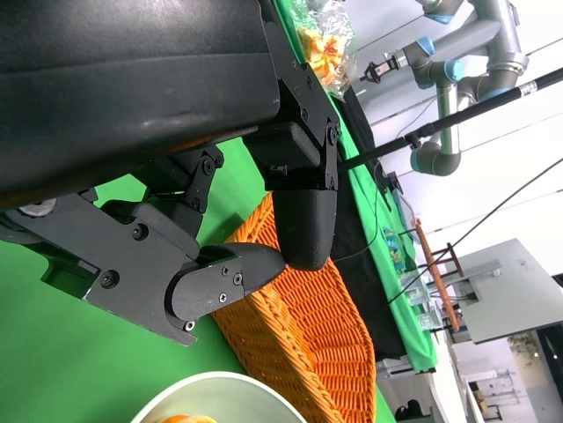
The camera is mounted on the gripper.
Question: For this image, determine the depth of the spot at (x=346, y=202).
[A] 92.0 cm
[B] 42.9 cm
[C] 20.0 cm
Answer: [A]

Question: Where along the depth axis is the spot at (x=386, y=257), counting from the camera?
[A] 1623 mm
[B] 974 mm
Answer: [B]

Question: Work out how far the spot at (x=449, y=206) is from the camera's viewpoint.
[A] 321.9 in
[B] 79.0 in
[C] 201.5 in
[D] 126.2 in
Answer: [B]

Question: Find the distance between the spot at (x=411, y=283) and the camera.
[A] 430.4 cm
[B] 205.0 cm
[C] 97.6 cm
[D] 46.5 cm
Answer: [C]

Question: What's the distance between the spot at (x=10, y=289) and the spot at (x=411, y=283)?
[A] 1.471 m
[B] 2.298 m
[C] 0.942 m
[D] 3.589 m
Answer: [C]

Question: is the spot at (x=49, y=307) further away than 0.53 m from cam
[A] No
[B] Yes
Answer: [A]

